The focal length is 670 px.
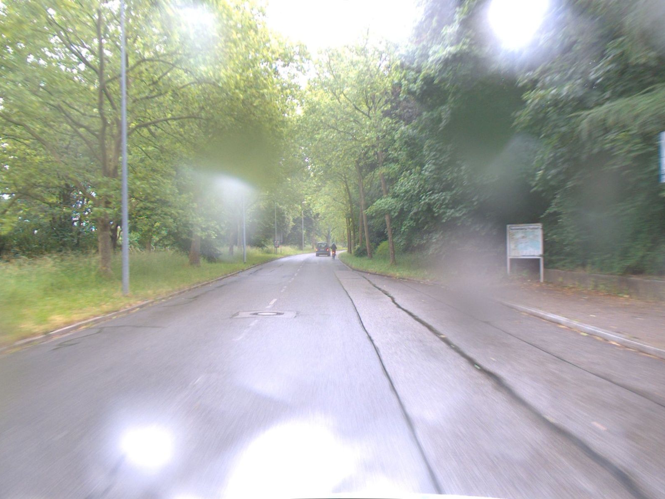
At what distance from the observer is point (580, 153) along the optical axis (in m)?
16.8

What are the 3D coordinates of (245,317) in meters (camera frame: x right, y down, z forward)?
(-1.88, 1.40, 14.55)

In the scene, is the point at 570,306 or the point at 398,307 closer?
the point at 570,306

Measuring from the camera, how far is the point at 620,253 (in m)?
16.8

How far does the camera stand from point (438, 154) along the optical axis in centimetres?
2542

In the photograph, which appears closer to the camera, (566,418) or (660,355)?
(566,418)

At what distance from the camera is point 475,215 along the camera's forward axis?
27.0m

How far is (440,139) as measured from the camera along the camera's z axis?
28120mm

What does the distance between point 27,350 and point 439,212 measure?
17259 mm

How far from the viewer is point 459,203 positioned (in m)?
26.0

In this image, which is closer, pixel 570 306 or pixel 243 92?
pixel 570 306

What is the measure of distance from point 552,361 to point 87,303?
1107 centimetres

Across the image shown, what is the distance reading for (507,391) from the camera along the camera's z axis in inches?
287

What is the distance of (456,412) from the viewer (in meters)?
6.26

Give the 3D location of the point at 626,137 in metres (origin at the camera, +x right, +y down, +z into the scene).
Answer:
(6.41, -2.33, 14.54)

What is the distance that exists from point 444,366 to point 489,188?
51.2 feet

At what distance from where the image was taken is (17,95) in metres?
19.0

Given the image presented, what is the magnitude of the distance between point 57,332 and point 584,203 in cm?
1268

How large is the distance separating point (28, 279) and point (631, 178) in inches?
607

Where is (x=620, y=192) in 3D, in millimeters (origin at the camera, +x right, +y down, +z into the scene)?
(7200, -1355, 16634)

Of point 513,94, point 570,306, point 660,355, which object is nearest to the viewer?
point 660,355

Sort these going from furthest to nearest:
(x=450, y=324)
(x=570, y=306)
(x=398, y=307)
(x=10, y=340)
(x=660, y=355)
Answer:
(x=398, y=307), (x=570, y=306), (x=450, y=324), (x=10, y=340), (x=660, y=355)

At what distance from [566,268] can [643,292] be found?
513 centimetres
